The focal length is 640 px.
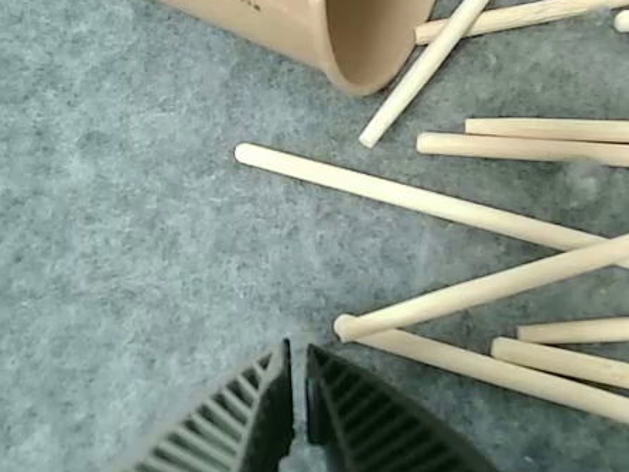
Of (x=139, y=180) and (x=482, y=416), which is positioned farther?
(x=139, y=180)

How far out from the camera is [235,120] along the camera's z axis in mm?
165

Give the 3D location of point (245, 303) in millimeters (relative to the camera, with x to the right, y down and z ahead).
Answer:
(-16, 16, 151)

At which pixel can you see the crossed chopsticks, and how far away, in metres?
(587, 255), 0.133 metres

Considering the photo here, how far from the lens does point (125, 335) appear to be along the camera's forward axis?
0.512ft

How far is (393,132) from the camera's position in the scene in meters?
0.15

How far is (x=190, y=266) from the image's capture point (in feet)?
0.52

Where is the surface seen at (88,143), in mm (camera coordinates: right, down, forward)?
(-58, -24, 172)

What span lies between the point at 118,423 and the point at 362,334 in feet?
0.20

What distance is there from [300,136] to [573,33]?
0.227 feet

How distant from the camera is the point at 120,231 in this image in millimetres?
164

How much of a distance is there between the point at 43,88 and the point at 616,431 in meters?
0.17

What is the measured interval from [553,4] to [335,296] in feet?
0.28

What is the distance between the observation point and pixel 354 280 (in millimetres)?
145

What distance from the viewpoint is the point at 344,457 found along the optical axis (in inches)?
3.60

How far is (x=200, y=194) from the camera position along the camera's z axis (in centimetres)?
16.1

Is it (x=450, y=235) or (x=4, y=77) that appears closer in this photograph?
(x=450, y=235)
